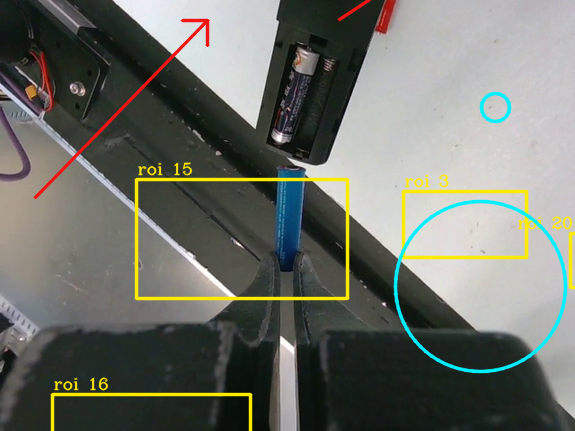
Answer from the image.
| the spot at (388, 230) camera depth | 31.0 cm. |
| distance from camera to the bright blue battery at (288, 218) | 14.5 cm. |
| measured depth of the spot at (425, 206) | 29.1 cm. |
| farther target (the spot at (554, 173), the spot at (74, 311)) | The spot at (74, 311). |
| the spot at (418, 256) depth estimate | 31.0 cm. |
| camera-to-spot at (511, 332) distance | 31.0 cm. |
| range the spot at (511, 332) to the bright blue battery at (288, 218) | 27.7 cm. |
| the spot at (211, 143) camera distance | 33.3 cm. |
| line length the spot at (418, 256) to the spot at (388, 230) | 3.5 cm. |
